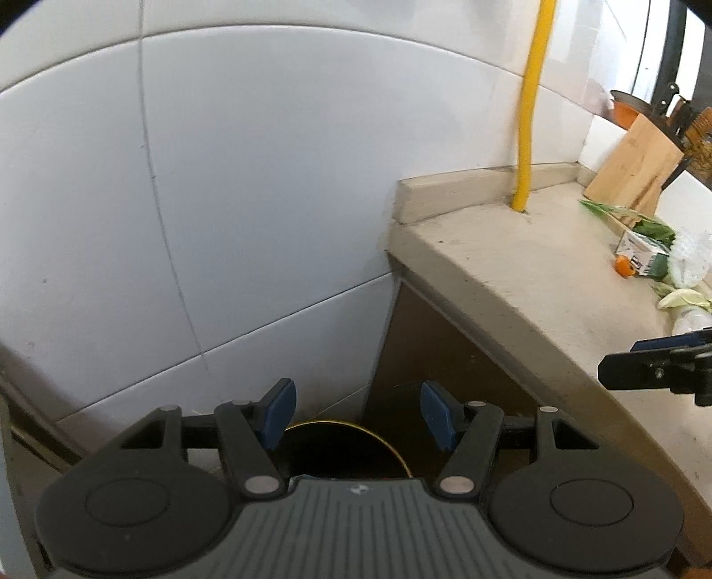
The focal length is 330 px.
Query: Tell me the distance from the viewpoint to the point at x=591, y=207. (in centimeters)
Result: About 45.9cm.
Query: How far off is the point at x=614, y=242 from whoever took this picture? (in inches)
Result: 14.8in or so.
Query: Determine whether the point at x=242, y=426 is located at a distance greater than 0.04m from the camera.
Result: Yes
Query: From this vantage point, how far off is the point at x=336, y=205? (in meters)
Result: The point at x=336, y=205 sits about 0.255m away.
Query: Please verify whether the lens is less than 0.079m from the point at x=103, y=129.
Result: No
